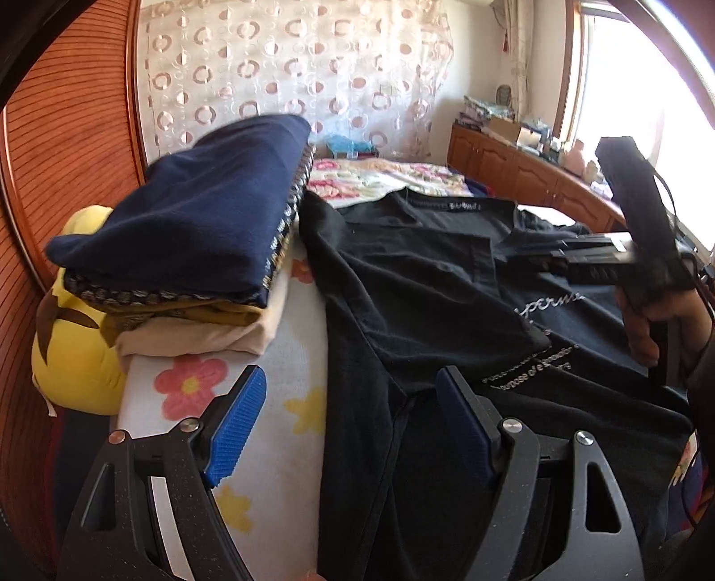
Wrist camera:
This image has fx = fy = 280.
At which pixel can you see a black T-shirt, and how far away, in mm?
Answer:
(x=424, y=286), 207 millimeters
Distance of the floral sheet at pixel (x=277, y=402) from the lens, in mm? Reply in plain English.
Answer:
The camera is separated from the floral sheet at pixel (x=277, y=402) by 149 millimeters.
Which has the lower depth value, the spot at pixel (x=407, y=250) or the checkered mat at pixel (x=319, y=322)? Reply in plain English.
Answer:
I'd need a view that shows the checkered mat, and this one doesn't.
